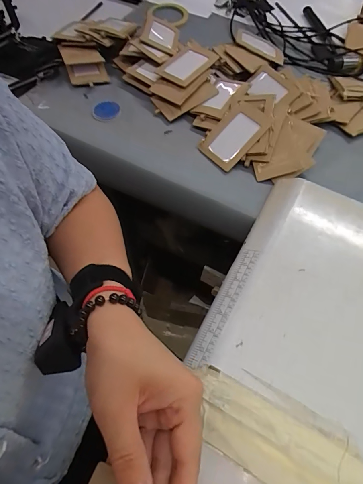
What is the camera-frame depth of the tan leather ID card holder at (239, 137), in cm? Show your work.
Opposite edges: (259, 109), (212, 161)
Physical size across the view ≈ 11.8 cm
Size in the image = √((259 - 212)² + (161 - 109)²) = 70 px
Focal length ≈ 310 px
Depth = focal length · physical size / size in the image = 310 · 11.8 / 70 = 52.3 cm
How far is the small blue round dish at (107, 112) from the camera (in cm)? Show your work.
Opposite edges: (92, 110), (120, 110)
Physical size across the view ≈ 5.1 cm
Size in the image = 120 - 92 = 28 px
Depth = focal length · physical size / size in the image = 310 · 5.1 / 28 = 56.5 cm
